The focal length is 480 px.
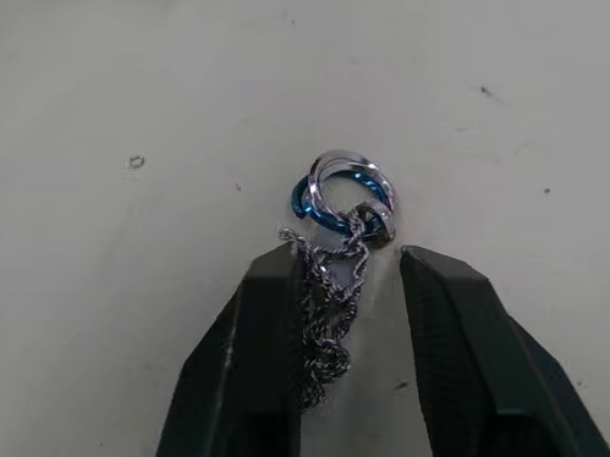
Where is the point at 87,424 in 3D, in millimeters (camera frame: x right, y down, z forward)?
(-39, 35, 86)

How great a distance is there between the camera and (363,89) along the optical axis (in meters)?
0.12

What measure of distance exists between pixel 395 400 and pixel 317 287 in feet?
0.08

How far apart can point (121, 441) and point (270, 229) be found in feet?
0.16

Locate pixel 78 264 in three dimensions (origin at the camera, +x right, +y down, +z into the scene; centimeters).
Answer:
(-4.6, 0.7, 9.8)

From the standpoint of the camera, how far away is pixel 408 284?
96mm

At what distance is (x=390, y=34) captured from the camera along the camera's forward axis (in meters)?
0.12

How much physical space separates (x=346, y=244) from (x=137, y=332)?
1.78 inches

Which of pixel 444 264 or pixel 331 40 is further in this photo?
pixel 331 40

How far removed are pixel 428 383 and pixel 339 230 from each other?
36mm

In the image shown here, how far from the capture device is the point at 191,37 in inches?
4.82

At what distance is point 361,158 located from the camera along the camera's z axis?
108mm

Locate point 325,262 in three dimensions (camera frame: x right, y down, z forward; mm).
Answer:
(4, 7, 99)

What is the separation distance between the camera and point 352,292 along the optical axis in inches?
3.82

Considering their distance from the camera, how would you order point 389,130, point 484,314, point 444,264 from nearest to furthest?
point 484,314 → point 444,264 → point 389,130

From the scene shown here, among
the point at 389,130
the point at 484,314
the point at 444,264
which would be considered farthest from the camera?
the point at 389,130

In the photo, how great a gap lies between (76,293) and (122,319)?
11 mm

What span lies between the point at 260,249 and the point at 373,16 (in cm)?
7.3

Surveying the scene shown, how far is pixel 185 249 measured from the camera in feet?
0.33

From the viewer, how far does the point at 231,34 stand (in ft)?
0.40

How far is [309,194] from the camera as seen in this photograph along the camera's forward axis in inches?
4.07

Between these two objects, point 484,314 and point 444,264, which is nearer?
point 484,314

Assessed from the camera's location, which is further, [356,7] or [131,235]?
[356,7]
